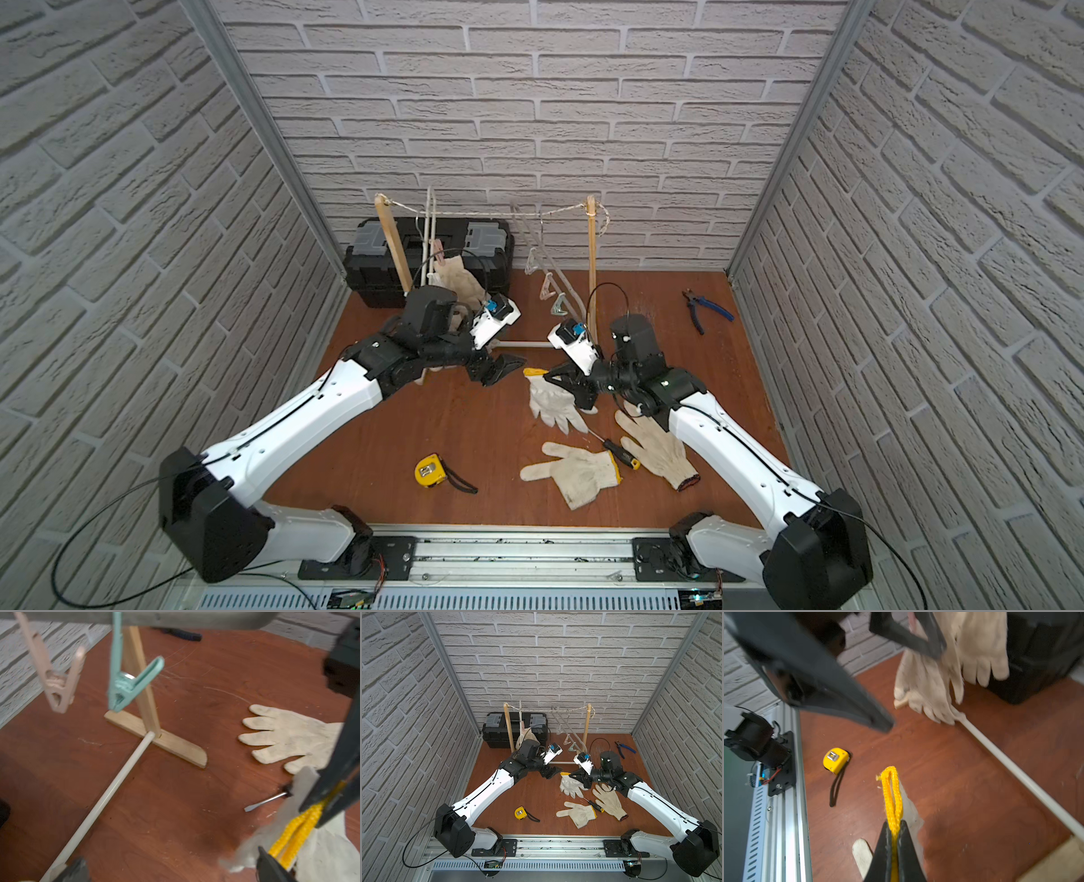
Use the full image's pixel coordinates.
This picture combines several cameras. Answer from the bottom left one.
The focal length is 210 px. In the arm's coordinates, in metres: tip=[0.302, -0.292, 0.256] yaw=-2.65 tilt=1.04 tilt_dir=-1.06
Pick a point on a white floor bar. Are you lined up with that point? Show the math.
White floor bar: pixel (107, 795)
Spot straight below the gripper: (182, 879)
Gap right in the picture ≈ -0.120 m
Gap up in the picture ≈ 0.109 m
Picture right, in the arm's axes = (cos(yaw), sin(yaw)) = (cos(-2.65), sin(-2.65)) = (-0.882, -0.472)
Picture up, in the arm's axes = (-sin(yaw), cos(yaw)) = (0.472, -0.882)
Move = gap right · picture right + gap up · picture up = -0.120 · (-0.882, -0.472) + 0.109 · (0.472, -0.882) = (0.157, -0.039) m
Goal = tip + move = (0.302, -0.292) + (0.157, -0.039) = (0.459, -0.331) m
Length of the move = √(0.157² + (-0.039)²) = 0.162 m
Lined up (within 0.02 m)? 0.162 ≥ 0.02, so no
